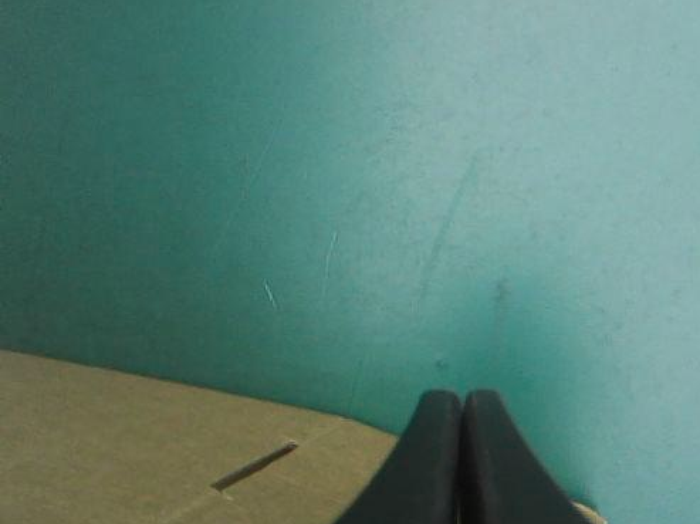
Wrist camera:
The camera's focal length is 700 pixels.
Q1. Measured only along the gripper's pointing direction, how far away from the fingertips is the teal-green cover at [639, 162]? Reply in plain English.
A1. The teal-green cover at [639, 162]: 16.9 cm.

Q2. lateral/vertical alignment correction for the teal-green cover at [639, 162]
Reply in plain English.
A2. Approximately 7.2 cm right and 1.0 cm up.

